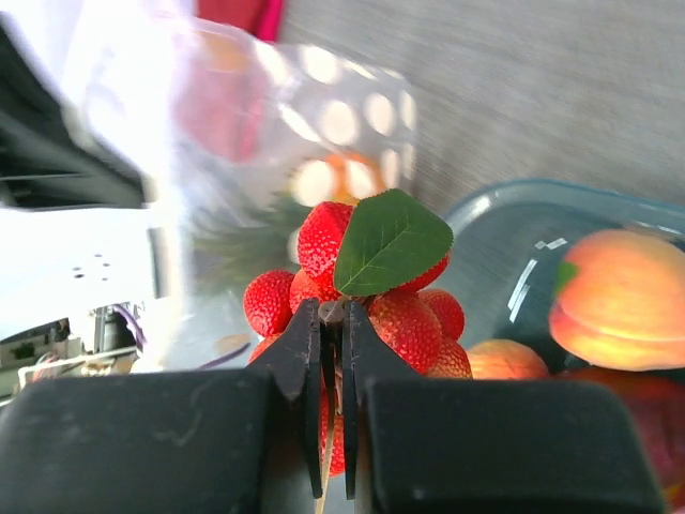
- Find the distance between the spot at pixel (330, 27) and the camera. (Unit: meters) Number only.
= 0.44
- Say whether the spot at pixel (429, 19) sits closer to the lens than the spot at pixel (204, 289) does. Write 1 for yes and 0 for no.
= 0
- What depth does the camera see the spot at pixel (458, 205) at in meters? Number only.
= 0.26
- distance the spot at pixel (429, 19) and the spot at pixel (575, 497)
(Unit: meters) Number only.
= 0.39
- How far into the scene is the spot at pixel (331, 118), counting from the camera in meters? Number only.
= 0.28
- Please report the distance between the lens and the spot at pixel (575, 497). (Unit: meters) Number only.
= 0.03
